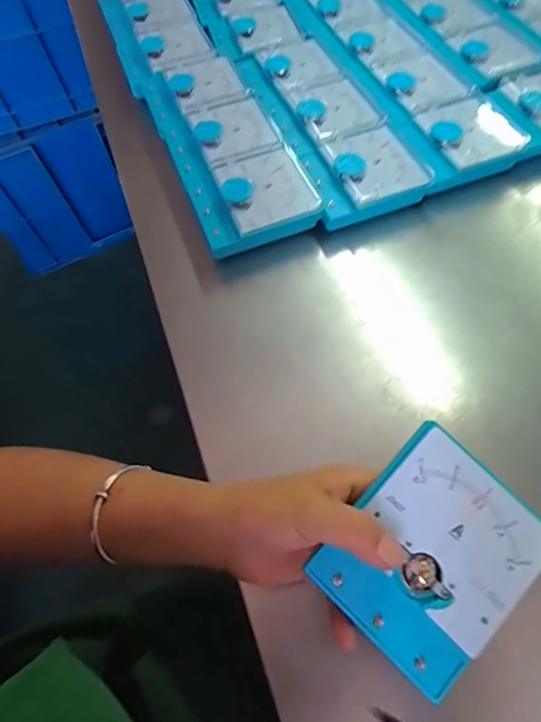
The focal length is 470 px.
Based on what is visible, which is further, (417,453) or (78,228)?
(78,228)

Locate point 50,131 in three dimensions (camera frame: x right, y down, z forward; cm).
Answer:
(-54.8, -57.8, 114.7)

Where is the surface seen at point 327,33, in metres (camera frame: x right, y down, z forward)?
(0.074, -0.424, 0.560)

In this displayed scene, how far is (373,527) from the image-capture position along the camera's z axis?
0.840ft

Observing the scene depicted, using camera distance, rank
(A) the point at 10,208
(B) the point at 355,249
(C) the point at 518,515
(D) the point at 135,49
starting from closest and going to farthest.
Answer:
(C) the point at 518,515
(B) the point at 355,249
(D) the point at 135,49
(A) the point at 10,208

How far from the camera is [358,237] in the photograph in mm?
471

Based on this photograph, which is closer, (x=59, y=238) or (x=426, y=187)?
(x=426, y=187)

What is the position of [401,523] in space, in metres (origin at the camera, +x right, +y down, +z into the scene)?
(0.075, 0.090, 0.271)

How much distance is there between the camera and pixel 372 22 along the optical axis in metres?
0.557

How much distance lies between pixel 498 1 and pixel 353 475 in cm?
67.9

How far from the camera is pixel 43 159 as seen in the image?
1.201 meters

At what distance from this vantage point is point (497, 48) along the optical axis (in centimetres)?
52.2

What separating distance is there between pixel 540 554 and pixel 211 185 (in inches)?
15.74

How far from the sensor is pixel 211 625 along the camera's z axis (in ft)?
1.472

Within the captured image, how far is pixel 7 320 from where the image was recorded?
173.9cm

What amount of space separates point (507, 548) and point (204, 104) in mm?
512

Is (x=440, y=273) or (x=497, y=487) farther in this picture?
(x=440, y=273)

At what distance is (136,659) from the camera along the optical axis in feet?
1.388

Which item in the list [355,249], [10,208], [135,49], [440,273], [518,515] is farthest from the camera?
[10,208]

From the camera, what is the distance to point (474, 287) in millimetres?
425

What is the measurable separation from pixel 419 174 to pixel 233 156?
19.1cm

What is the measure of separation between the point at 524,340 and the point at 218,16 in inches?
22.87

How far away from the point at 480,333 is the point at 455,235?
0.103 m
